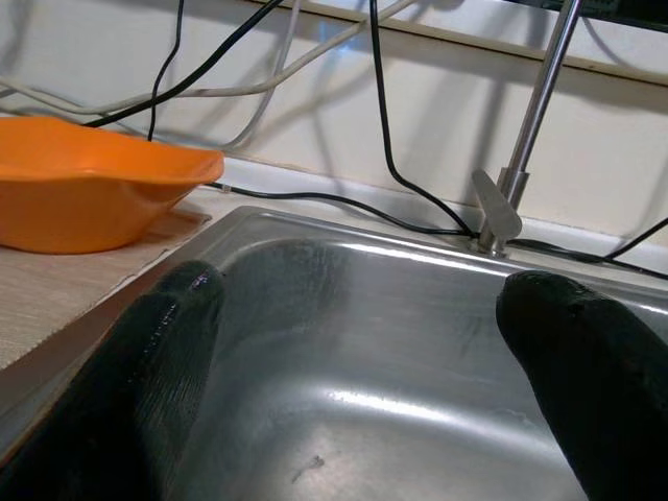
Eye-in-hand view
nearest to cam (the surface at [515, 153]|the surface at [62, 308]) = surface at [62, 308]
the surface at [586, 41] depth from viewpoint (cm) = 39
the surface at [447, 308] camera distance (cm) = 40
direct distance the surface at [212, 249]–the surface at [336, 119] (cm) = 24
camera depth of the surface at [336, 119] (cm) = 46
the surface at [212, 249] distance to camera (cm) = 29
